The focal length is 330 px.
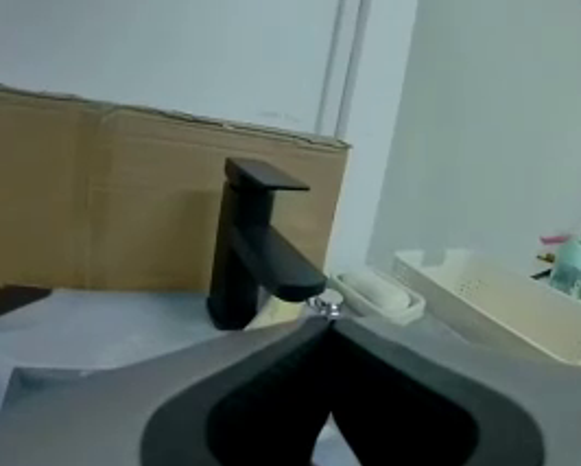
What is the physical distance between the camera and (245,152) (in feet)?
1.263

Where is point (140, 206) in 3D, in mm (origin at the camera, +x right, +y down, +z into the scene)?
(-169, -25, 362)

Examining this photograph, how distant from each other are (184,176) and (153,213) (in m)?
0.055

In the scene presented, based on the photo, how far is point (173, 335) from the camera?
322mm

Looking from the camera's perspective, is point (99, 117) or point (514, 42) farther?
point (514, 42)

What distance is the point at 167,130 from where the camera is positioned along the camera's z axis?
344mm

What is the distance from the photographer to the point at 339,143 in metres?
0.434

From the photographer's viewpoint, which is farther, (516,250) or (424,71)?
(516,250)

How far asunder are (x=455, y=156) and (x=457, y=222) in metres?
0.225

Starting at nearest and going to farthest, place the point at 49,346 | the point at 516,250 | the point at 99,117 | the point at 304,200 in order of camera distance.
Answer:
the point at 49,346
the point at 99,117
the point at 304,200
the point at 516,250

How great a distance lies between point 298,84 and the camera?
41.4cm

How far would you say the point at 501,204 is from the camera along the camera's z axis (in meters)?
1.059

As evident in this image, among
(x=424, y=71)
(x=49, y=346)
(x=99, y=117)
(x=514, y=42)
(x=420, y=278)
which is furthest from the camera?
(x=514, y=42)

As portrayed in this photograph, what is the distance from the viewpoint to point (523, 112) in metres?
0.946

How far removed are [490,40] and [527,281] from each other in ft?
2.354

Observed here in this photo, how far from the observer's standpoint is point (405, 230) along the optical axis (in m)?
0.871

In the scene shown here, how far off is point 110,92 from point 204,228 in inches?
7.52

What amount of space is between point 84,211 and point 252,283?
20.1 cm

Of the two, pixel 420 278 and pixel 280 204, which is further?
pixel 420 278

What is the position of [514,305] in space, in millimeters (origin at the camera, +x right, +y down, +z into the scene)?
(447, 166, 590)

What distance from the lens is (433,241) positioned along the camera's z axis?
3.103ft

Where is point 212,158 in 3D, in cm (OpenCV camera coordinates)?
(-9.1, -8.4, 37.3)

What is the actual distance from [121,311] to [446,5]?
0.938 m
